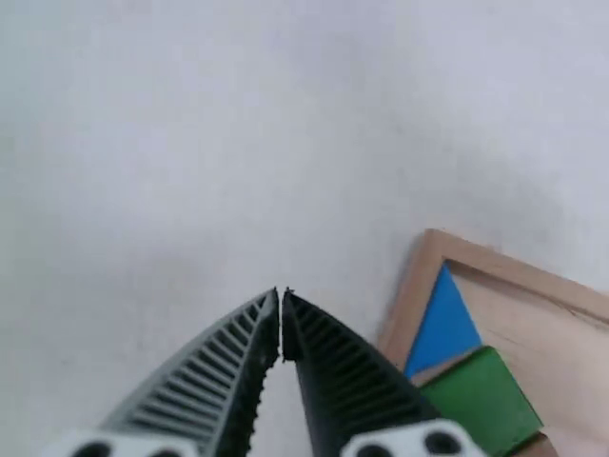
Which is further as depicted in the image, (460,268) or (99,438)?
(460,268)

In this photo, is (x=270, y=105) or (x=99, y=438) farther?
(x=270, y=105)

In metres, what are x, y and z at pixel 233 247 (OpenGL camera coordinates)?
(-0.023, -0.009, -0.163)

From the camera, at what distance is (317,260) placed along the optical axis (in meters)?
0.16

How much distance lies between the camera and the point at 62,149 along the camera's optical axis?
164 mm

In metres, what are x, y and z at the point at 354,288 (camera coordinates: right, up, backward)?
(0.022, -0.025, -0.163)

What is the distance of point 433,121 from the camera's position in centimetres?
17.0

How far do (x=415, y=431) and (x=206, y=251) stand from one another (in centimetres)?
10.5

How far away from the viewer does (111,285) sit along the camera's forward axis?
0.16 metres

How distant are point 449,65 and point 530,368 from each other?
12.0 cm

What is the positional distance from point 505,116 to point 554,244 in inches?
2.09

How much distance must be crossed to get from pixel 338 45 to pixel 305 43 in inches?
0.51

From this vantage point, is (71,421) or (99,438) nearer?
(99,438)

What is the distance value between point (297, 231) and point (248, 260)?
0.070 ft

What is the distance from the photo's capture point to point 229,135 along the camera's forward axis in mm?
167

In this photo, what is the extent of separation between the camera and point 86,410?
156 mm

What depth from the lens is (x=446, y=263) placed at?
0.16 metres

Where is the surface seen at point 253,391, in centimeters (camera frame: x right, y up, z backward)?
(-1.0, -3.9, -10.0)

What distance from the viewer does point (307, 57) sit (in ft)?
0.56

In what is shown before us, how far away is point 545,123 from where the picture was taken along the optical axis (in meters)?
0.17

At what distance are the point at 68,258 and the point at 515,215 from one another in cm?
16.9
